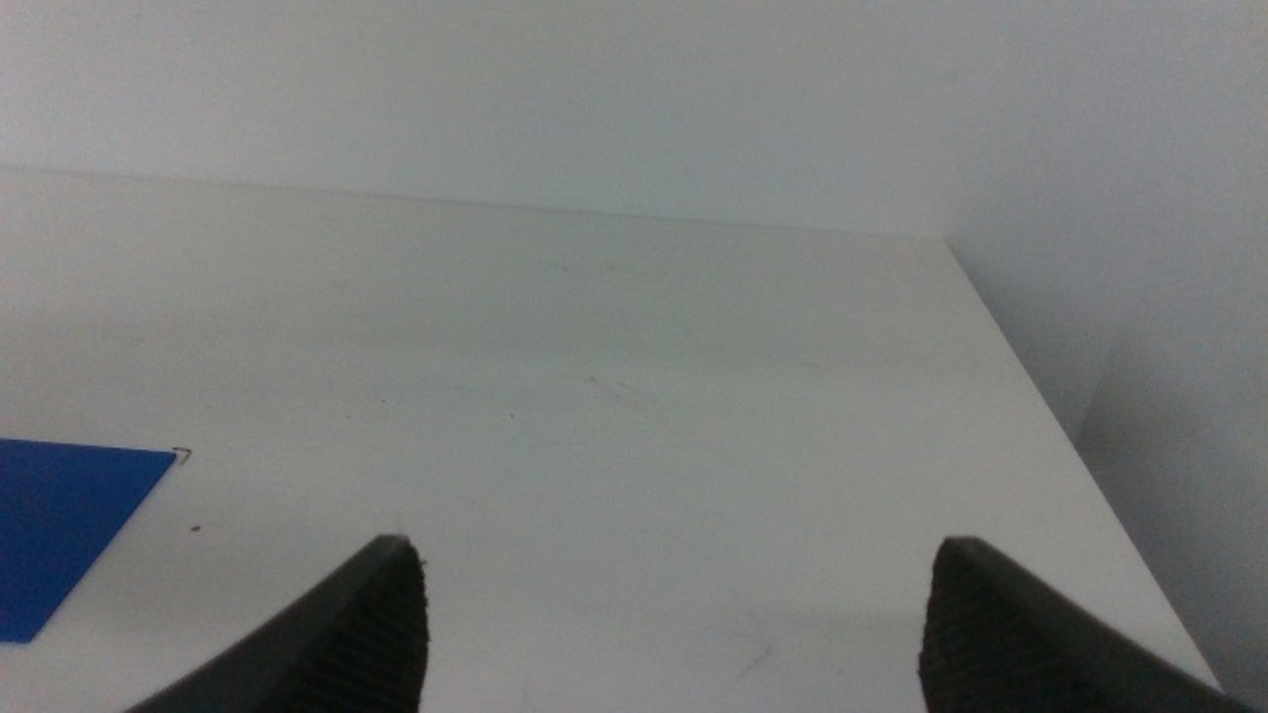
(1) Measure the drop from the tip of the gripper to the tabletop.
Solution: 0.164 m
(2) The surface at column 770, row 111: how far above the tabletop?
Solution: 0.087 m
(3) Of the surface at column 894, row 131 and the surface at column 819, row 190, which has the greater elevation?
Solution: the surface at column 894, row 131
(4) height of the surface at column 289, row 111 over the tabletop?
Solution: 0.059 m
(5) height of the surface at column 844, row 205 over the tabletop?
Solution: 0.021 m
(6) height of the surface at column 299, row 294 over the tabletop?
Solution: 0.000 m
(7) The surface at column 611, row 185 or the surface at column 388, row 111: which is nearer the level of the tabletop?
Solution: the surface at column 611, row 185
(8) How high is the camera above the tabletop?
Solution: 0.251 m
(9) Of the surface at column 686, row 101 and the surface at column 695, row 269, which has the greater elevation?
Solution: the surface at column 686, row 101
